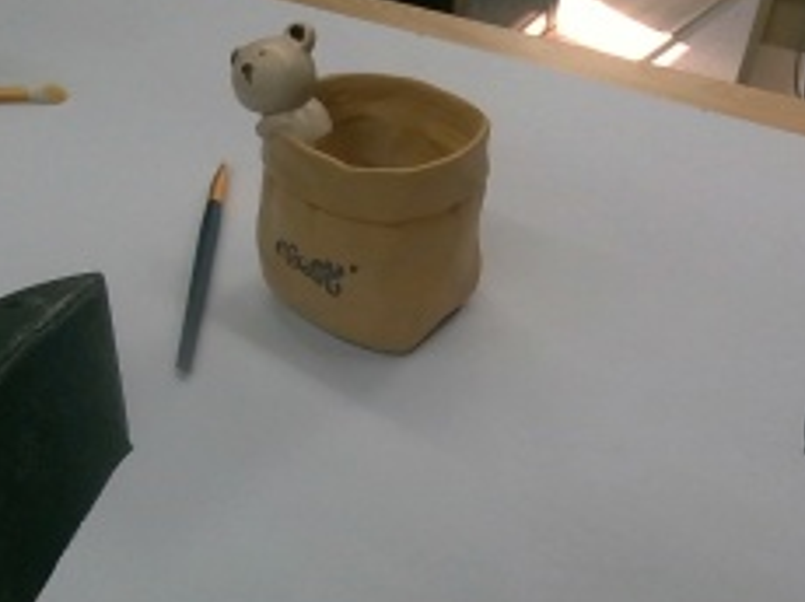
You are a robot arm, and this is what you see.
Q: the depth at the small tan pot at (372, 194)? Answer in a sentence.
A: The small tan pot at (372, 194) is at a depth of 23.6 centimeters.
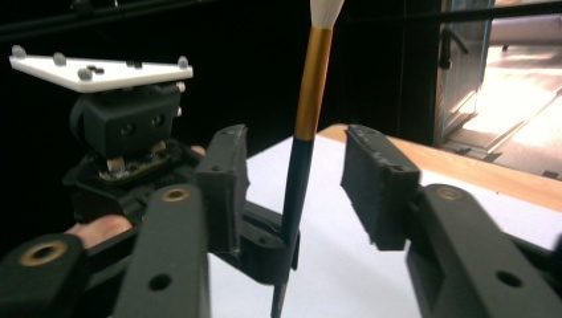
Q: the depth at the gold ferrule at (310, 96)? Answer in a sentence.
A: The gold ferrule at (310, 96) is at a depth of 9.0 centimeters.
